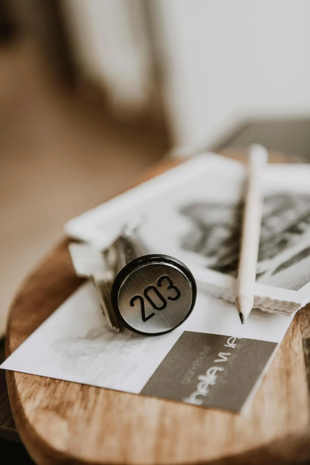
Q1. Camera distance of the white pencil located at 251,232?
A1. 254 millimetres

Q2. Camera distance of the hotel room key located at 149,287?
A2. 212 millimetres

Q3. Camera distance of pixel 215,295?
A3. 236 millimetres

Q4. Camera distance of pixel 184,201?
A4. 327 millimetres

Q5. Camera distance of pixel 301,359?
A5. 202 millimetres

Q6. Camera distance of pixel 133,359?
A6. 210 millimetres

